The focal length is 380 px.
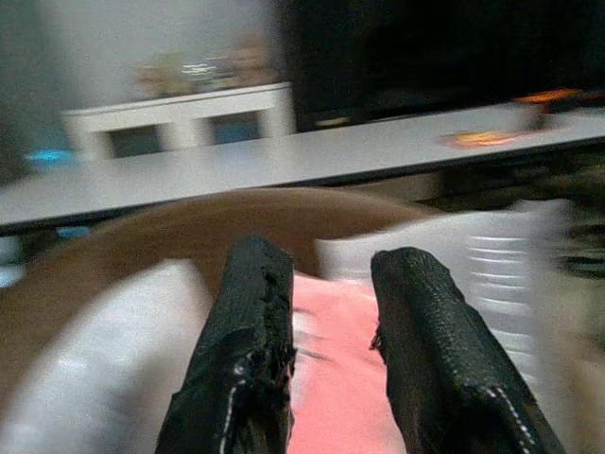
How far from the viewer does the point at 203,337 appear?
0.210ft

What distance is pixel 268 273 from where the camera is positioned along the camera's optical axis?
0.078 meters

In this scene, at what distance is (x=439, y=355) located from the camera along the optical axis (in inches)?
2.41

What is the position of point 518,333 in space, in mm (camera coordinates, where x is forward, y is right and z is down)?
(360, 204, 105)

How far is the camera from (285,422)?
0.220 feet

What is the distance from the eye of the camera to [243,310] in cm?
6.6

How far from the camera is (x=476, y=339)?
61 millimetres

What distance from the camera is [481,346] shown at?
0.060 m

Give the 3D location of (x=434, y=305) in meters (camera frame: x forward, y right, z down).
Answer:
(0.068, 0.024, 0.015)

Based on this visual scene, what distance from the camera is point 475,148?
86.3cm

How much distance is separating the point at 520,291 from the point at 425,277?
356 millimetres

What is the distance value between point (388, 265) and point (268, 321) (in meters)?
0.035

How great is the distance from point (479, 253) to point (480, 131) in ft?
2.262

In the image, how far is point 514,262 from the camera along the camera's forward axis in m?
0.382

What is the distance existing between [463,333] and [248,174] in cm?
79.0

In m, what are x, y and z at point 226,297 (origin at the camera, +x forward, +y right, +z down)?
(0.069, -0.014, 0.014)
